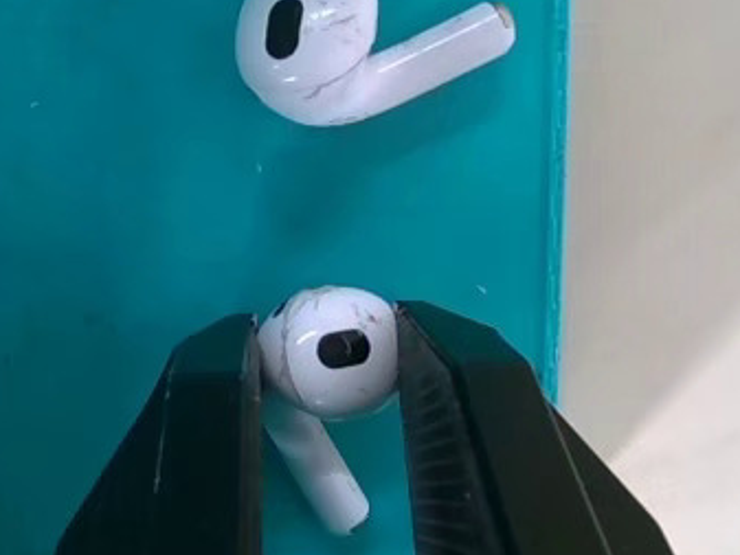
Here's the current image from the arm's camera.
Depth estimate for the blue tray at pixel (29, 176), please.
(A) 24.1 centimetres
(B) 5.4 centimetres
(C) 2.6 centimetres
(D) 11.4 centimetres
(D)
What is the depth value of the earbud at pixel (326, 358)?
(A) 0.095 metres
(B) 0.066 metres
(A)
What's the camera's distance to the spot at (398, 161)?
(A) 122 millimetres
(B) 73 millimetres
(A)
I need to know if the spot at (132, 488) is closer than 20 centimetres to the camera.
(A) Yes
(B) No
(A)
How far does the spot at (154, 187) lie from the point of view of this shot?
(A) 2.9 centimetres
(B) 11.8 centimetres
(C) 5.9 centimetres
(B)
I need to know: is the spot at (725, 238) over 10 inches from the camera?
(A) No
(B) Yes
(A)
